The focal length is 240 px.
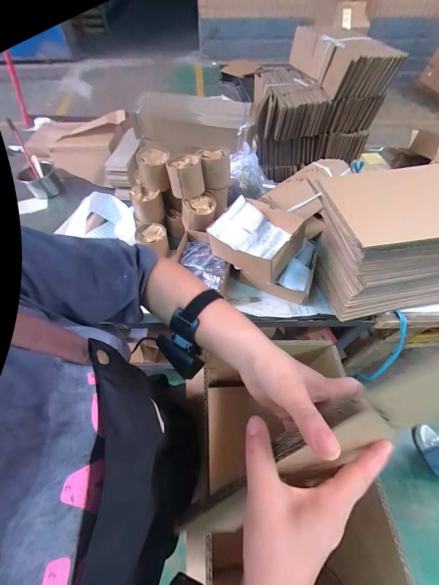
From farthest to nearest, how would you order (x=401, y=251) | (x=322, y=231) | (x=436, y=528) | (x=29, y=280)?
(x=436, y=528) > (x=322, y=231) > (x=401, y=251) > (x=29, y=280)

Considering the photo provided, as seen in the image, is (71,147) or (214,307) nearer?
(214,307)

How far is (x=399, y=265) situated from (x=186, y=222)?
0.533 metres

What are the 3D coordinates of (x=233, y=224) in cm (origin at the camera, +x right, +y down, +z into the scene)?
(3.6, -17.9, 64.0)

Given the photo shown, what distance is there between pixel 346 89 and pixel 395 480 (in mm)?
1487

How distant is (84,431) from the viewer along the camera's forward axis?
0.177m

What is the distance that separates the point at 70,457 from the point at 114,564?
3.37 inches

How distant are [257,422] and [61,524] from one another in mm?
154

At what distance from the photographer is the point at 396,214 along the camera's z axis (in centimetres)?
58.5

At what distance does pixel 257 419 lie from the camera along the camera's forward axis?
0.738ft

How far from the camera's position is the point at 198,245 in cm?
69.9

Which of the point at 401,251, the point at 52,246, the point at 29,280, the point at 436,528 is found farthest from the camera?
the point at 436,528

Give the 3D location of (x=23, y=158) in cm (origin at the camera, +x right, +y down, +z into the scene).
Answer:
(-93.0, -63.7, 115.7)

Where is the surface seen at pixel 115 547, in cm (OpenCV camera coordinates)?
(-7.6, 18.6, 17.7)

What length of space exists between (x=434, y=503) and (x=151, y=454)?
139.4cm

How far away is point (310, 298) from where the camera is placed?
2.304ft

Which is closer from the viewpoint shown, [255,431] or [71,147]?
[255,431]

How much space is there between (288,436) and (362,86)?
36.78 inches

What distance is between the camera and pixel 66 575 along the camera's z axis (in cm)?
14.6

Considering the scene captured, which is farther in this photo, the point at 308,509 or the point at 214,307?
the point at 214,307

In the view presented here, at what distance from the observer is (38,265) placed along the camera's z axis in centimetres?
22.6

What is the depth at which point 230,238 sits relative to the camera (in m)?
0.625

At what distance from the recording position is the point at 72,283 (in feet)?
0.815
